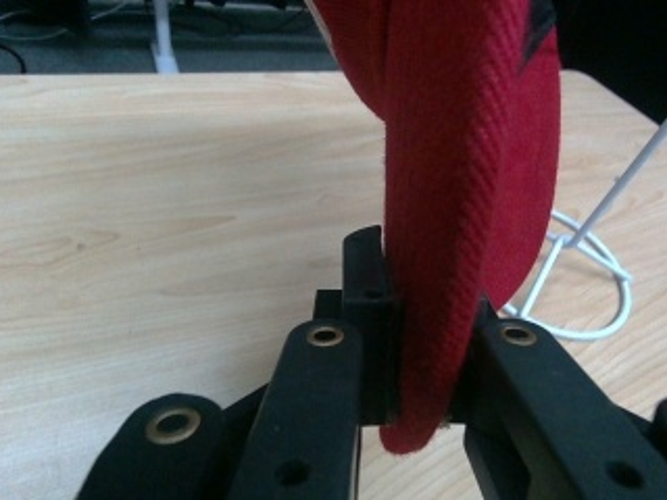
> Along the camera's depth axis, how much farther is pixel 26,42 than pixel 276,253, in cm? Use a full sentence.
Measured from the camera, pixel 26,42 sits behind pixel 276,253 by 114.6 cm.
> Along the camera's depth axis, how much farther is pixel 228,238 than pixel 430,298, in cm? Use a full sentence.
Measured from the camera, pixel 228,238 sits behind pixel 430,298 by 21.6 cm.
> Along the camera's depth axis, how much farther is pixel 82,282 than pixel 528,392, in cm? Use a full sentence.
Measured from the camera, pixel 82,282 sits behind pixel 528,392 by 19.1 cm.
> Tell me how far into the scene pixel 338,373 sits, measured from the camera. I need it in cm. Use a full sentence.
Pixel 338,373 has a depth from the camera of 6.5 cm.
